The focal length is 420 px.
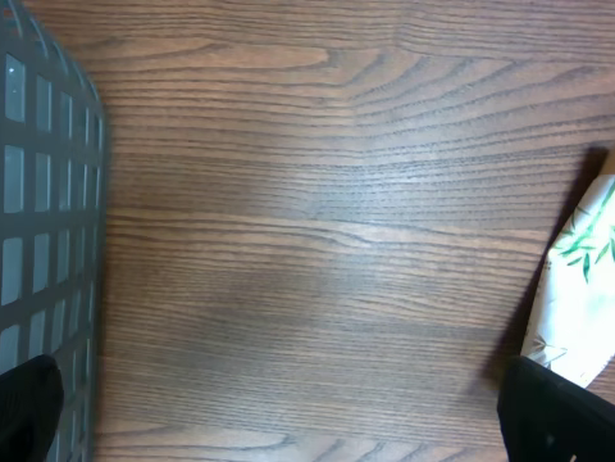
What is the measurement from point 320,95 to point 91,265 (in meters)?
0.199

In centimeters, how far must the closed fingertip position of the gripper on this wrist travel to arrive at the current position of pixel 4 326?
12.8

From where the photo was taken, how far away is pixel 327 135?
0.305 m

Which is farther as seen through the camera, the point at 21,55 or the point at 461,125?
the point at 461,125

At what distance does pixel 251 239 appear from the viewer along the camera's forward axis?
307mm

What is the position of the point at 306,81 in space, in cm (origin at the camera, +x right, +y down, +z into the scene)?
(-0.1, -10.8, 30.3)

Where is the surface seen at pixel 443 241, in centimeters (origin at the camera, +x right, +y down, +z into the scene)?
(9.9, 0.8, 31.3)

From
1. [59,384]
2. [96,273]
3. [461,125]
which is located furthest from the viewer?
[461,125]

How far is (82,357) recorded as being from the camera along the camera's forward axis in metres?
0.261

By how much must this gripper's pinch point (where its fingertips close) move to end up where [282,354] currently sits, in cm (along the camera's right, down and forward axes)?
(-1.0, 5.9, 21.8)

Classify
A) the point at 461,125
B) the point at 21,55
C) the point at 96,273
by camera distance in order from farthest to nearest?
the point at 461,125 > the point at 96,273 > the point at 21,55

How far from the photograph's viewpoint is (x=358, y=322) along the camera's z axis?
314mm

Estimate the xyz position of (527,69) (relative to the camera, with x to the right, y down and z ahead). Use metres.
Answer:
(0.156, -0.115, 0.309)

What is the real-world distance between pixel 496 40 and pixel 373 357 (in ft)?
0.806

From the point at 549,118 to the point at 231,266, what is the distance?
25.3 centimetres

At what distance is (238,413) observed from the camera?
0.313m

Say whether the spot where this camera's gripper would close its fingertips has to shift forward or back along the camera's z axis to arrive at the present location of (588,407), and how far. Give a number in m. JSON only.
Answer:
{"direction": "back", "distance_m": 0.023}

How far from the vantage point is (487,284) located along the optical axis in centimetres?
31.6

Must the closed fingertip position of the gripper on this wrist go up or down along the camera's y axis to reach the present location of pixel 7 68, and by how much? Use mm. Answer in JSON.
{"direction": "up", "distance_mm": 97}

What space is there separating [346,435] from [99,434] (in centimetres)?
19.2

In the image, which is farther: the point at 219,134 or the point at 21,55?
the point at 219,134

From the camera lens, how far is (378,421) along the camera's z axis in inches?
12.53

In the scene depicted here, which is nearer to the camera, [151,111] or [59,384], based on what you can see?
[59,384]

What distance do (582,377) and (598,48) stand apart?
9.03 inches

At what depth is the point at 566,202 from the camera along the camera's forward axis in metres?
0.316

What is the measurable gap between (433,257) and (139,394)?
0.246 metres

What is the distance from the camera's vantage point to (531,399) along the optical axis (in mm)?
83
